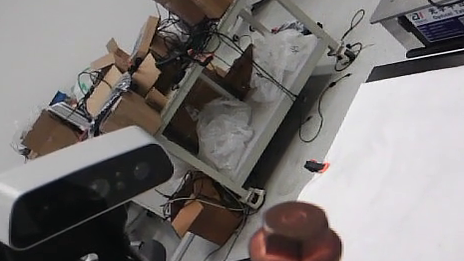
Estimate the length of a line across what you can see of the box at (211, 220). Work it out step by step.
Physical size ~ 29.3 cm
Edges: (187, 201), (230, 235)
Size in the image = sqrt((230 - 187)**2 + (235 - 201)**2) = 55 px
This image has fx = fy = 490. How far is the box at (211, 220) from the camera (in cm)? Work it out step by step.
Distance = focal length * physical size / size in the image = 490 * 29.3 / 55 = 261.0 cm
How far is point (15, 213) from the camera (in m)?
0.15
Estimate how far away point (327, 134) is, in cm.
238.3
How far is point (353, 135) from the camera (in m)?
0.74
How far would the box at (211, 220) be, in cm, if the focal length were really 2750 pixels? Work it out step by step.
Distance = focal length * physical size / size in the image = 2750 * 29.3 / 55 = 1465.0 cm
